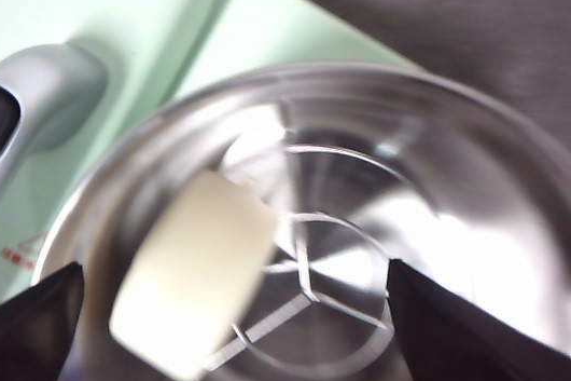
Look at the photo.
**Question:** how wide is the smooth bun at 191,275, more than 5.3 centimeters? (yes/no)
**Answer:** no

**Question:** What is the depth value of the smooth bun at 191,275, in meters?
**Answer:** approximately 0.134 meters

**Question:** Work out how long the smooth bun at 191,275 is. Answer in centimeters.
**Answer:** approximately 5.9 centimeters

